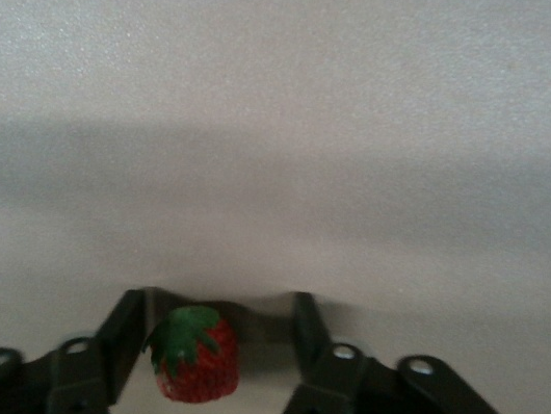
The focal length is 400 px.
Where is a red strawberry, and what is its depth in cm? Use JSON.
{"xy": [192, 343], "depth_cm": 12.9}
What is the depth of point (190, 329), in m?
0.132
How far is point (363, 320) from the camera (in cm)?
14.6
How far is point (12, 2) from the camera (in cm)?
14.0
